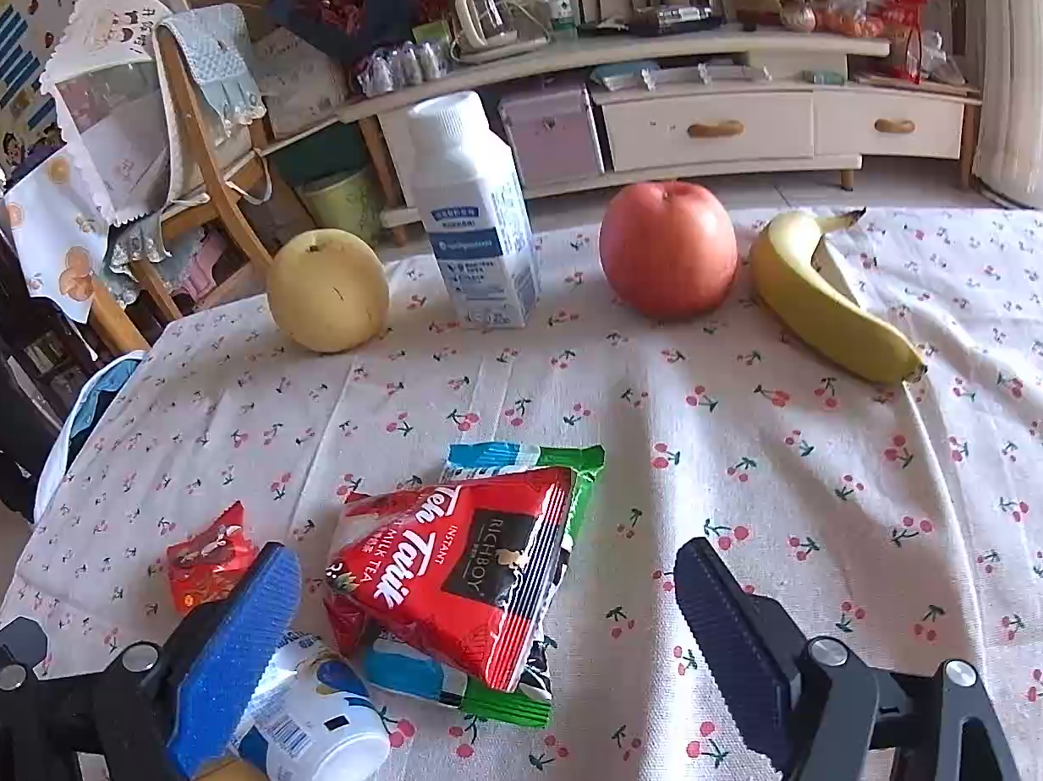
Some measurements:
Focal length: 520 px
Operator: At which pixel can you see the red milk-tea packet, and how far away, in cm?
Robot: (463, 567), 17.0 cm
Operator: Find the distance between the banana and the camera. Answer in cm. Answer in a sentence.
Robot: The banana lies at roughly 21.1 cm from the camera.
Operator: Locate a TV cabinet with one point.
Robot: (743, 119)
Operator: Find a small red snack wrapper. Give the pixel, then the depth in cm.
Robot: (210, 559), 21.8 cm
